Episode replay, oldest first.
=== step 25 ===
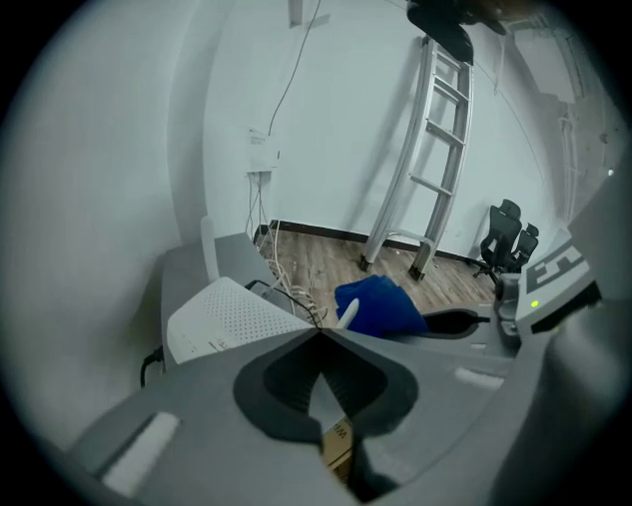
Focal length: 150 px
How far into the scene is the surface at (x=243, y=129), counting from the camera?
approx. 440mm
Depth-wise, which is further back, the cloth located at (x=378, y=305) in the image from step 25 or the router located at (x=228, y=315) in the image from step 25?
the router
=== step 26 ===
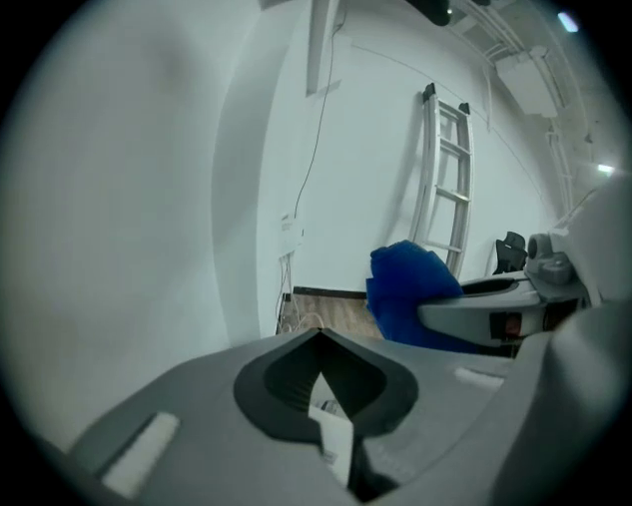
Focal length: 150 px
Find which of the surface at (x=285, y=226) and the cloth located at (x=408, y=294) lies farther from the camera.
the surface at (x=285, y=226)
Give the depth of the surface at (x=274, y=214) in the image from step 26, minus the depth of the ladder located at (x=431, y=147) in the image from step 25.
-355mm
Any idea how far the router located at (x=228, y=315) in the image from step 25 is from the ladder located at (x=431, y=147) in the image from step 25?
approx. 1539mm
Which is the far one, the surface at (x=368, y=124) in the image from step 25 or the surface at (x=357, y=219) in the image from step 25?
the surface at (x=357, y=219) in the image from step 25
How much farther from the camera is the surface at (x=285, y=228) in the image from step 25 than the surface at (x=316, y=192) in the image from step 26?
213mm
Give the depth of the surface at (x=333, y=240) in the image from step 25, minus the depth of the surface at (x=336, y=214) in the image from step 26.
220mm
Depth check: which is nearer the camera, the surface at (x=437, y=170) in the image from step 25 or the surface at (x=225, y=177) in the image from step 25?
the surface at (x=225, y=177) in the image from step 25
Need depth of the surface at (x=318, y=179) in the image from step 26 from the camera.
approx. 962mm
